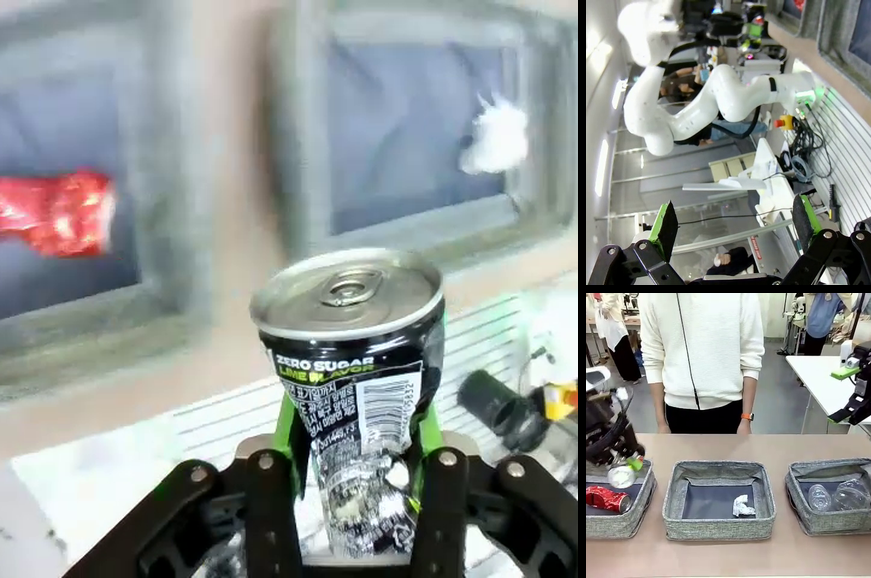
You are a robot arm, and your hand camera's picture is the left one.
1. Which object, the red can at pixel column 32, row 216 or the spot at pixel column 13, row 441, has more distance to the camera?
spot at pixel column 13, row 441
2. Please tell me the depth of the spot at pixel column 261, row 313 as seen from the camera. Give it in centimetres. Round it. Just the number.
11
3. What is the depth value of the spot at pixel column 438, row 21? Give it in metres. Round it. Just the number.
0.31
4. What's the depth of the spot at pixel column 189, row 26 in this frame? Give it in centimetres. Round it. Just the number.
27
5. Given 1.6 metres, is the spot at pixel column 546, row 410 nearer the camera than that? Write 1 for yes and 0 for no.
1
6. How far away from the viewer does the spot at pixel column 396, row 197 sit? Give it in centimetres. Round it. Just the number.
37
